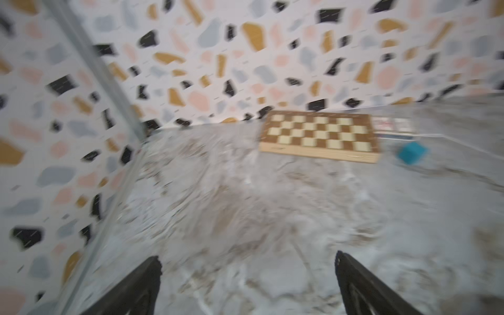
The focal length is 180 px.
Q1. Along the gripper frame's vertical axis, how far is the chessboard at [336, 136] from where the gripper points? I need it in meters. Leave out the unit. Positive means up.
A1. -0.033

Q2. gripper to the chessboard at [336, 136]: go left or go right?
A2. right

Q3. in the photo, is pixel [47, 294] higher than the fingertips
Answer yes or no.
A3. No.

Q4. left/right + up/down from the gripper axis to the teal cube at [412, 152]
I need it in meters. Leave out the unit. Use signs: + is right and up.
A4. 0.309, -0.044

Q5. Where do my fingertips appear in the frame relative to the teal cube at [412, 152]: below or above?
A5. Below.

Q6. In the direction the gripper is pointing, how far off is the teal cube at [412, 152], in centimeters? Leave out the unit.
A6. 24.4

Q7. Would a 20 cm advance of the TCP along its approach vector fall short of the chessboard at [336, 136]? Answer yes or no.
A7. Yes.

